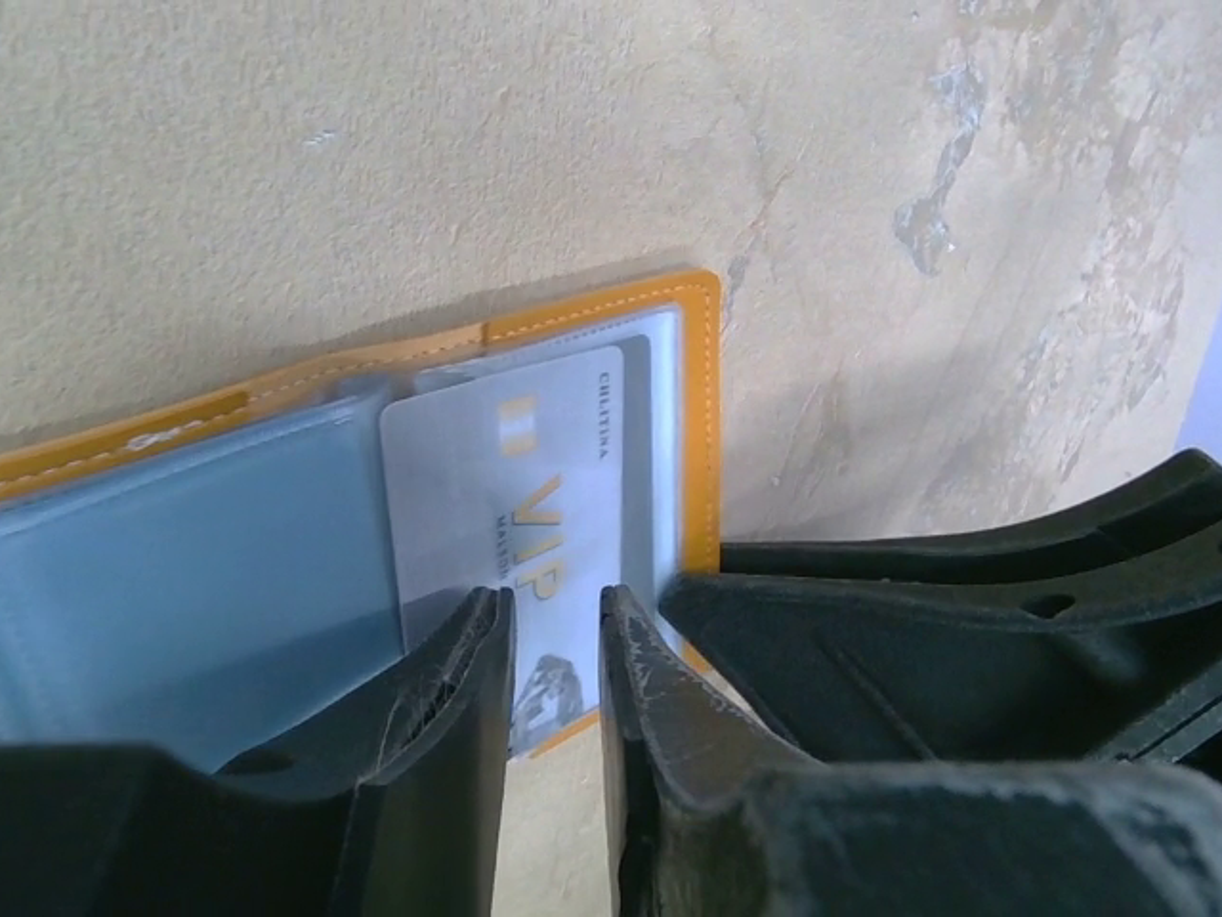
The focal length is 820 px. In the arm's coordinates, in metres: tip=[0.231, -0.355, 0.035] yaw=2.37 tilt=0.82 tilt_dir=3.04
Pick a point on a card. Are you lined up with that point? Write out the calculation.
Card: at (505, 449)
Going straight down, the gripper lands at: (501, 570)
Error right in the picture ≈ 0.002 m
Error up in the picture ≈ 0.025 m
Picture right, in the arm's axes = (cos(yaw), sin(yaw)) = (cos(2.37), sin(2.37)) = (-0.717, 0.697)
Picture up, in the arm's axes = (-sin(yaw), cos(yaw)) = (-0.697, -0.717)
Move = error right × picture right + error up × picture up = 0.002 × (-0.717, 0.697) + 0.025 × (-0.697, -0.717) = (-0.019, -0.017) m
New position = tip + move = (0.231, -0.355) + (-0.019, -0.017) = (0.212, -0.372) m
Length of the move = √((-0.019)² + (-0.017)²) = 0.025 m
Lined up (within 0.02 m)? 0.025 ≥ 0.02, so no
